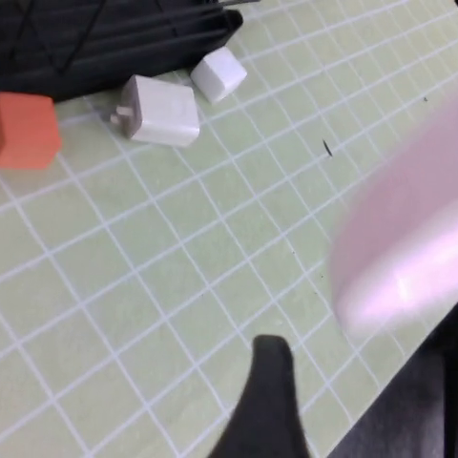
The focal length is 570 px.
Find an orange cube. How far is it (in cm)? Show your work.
Location: (23, 129)
Endpoints: (23, 93), (23, 169)
Size in pixels = 169 − 93 = 76 px
True size ≈ 5.0 cm
Distance from the camera = focal length × true size ÷ size in pixels = 570 × 5.0 ÷ 76 = 37.5 cm
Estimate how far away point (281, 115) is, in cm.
56.3
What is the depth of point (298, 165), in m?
0.550
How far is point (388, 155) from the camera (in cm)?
63.6
